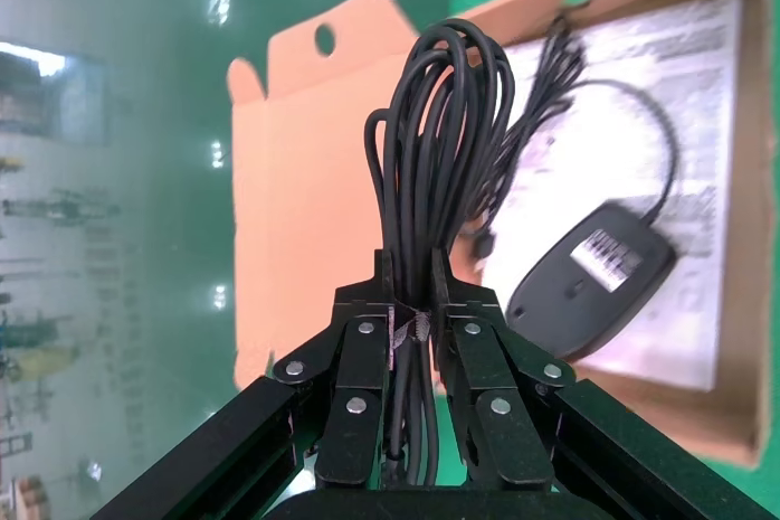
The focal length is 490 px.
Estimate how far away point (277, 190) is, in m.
0.419
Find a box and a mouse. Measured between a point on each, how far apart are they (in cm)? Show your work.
Box: pixel (303, 192), depth ≈ 39.6 cm
Mouse: pixel (599, 273), depth ≈ 27.2 cm
Gap in the image plane ≈ 19.7 cm
Depth gap = 39.6 - 27.2 = 12.4 cm
Total distance = √(gap in the image plane² + depth gap²) = √(19.7² + 12.4²) = 23.3 cm
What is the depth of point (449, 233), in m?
0.161
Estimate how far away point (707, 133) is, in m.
0.244
